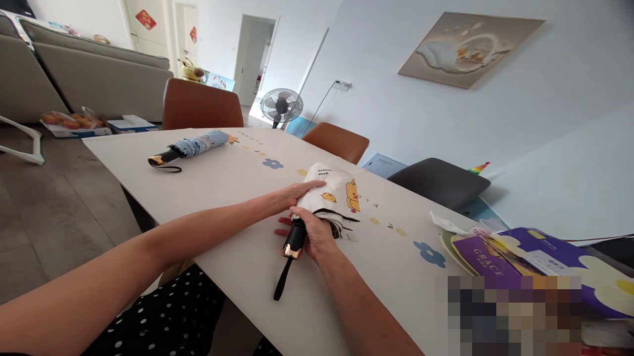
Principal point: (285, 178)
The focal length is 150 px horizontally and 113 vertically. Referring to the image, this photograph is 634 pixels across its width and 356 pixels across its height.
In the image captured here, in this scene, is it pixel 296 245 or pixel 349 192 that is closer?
pixel 296 245

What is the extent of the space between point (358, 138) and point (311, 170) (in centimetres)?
71.5

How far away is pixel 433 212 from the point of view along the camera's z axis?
0.573m

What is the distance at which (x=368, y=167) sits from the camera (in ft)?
5.602

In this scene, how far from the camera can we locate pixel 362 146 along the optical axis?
937 mm

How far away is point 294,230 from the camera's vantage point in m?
0.273

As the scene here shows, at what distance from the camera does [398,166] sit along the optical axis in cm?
159.8

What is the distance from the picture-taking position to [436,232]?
475mm

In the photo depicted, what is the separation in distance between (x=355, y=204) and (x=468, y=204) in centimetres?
142.5

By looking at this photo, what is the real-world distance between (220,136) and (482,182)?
1.723 meters

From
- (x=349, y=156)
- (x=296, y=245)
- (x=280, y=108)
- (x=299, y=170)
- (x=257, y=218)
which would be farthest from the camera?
(x=280, y=108)

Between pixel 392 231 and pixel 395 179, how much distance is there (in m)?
1.058

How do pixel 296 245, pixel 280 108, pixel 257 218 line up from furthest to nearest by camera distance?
1. pixel 280 108
2. pixel 257 218
3. pixel 296 245

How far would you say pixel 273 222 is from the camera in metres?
0.319

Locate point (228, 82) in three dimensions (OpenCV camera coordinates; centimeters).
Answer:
(-135.7, -303.2, 365.6)

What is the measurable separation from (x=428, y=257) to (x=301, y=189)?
0.394 m

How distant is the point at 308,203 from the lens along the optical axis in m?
0.299

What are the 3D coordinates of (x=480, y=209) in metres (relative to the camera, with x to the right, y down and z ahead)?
(1.441, 0.306, 1.127)

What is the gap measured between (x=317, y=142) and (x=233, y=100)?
2.056ft

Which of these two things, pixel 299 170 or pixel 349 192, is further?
pixel 299 170

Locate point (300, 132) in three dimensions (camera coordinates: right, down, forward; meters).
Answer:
(0.186, -0.762, 1.927)

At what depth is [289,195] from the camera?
0.315 meters

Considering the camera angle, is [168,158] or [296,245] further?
[168,158]
